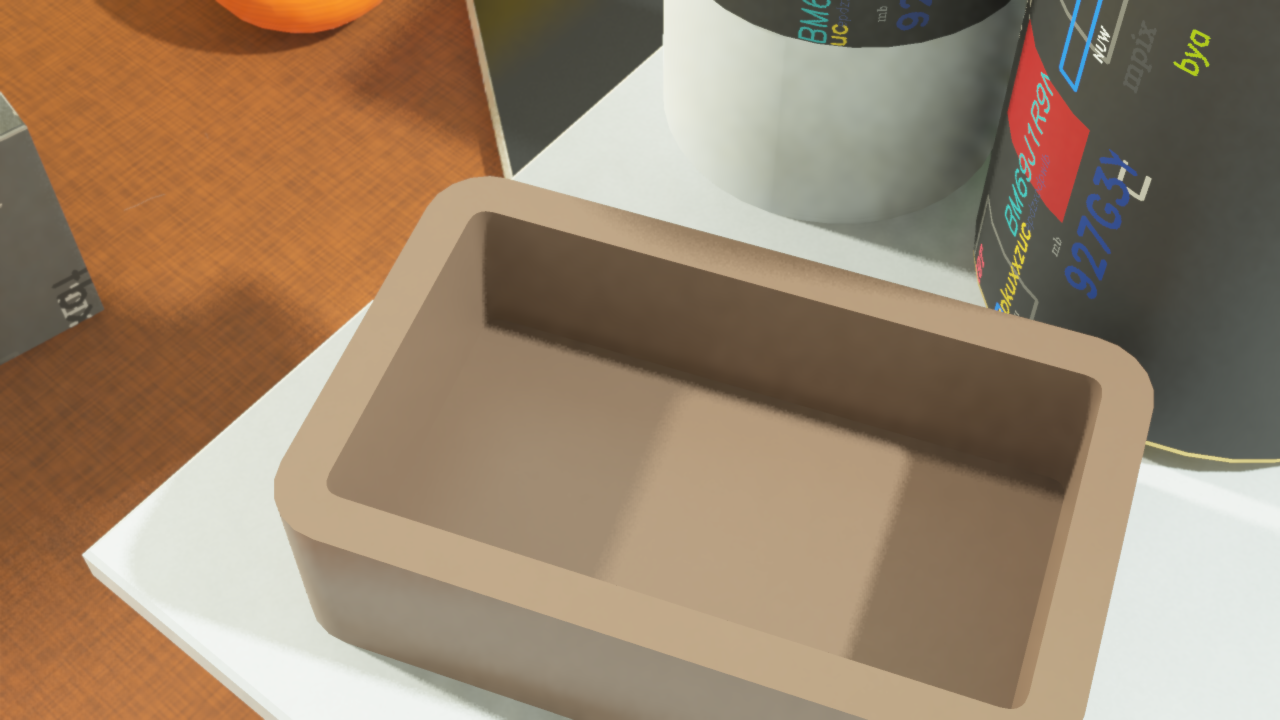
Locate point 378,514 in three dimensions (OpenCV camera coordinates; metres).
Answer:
(-0.034, 0.020, 0.218)

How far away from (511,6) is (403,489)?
0.345 meters

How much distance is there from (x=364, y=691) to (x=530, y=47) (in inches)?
13.89

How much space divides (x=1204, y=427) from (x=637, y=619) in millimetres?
92

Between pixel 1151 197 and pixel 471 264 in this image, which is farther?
pixel 471 264

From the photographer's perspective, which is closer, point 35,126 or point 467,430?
point 467,430

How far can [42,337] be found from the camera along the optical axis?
1.623ft

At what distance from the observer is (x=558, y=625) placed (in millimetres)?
211

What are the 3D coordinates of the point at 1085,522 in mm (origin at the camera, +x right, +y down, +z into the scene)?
(57, 21, 217)

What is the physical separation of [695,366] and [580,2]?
33.1cm

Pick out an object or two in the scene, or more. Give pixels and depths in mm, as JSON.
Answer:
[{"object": "tray", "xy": [709, 478], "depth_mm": 252}]

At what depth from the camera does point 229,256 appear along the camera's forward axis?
1.693 feet

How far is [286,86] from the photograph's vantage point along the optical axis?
55.9cm

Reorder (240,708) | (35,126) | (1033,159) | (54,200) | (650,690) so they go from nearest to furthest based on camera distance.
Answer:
1. (650,690)
2. (1033,159)
3. (240,708)
4. (54,200)
5. (35,126)

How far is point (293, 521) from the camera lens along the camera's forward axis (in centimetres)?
21.8

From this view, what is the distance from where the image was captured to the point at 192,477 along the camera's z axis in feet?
0.840

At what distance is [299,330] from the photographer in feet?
1.638

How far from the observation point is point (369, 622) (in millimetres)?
231
